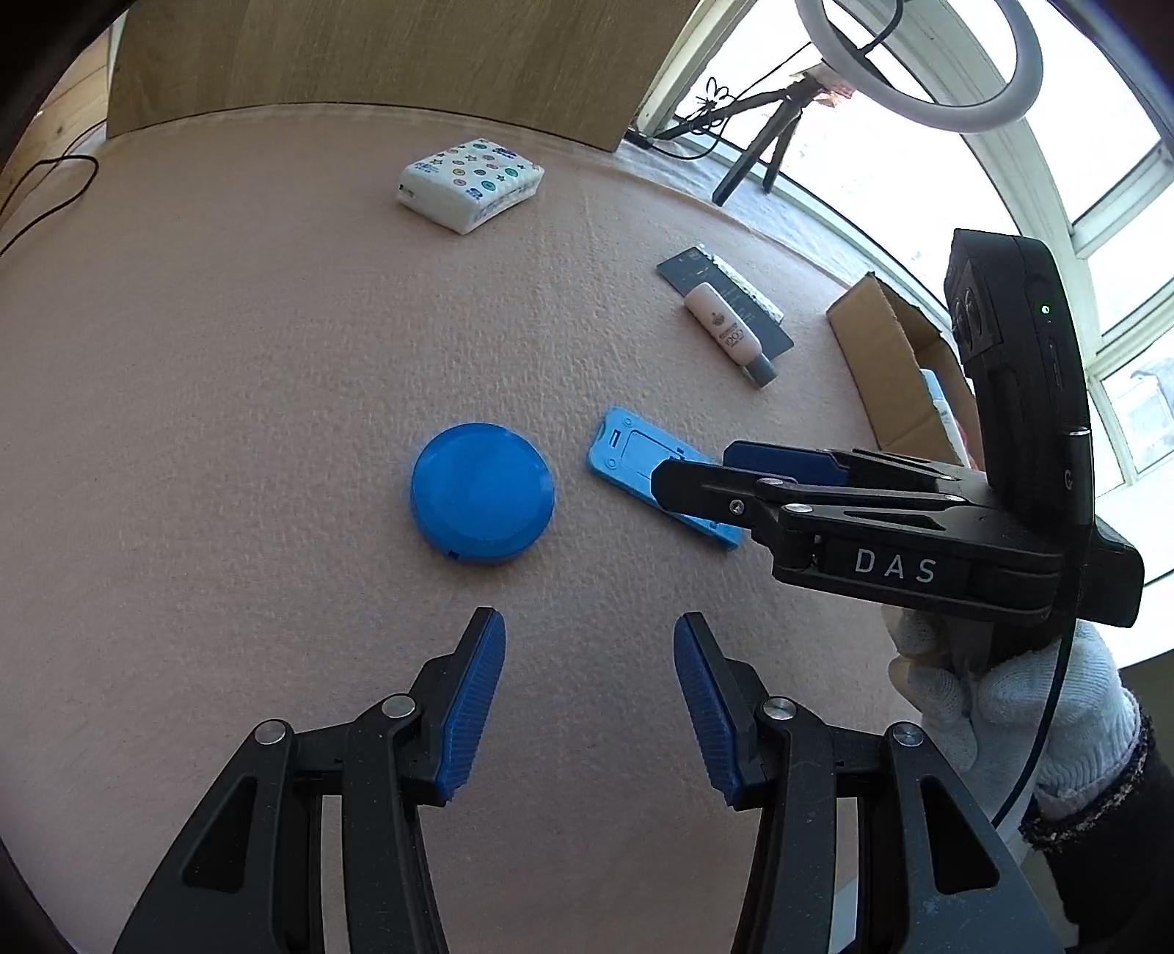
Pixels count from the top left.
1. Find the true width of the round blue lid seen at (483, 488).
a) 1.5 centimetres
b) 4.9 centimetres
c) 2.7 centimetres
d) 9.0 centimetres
b
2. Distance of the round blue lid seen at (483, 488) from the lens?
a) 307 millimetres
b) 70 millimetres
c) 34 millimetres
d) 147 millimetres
d
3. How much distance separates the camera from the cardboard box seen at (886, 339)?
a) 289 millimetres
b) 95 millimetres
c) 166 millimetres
a
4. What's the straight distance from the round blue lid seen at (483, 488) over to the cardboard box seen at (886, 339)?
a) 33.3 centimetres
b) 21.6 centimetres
a
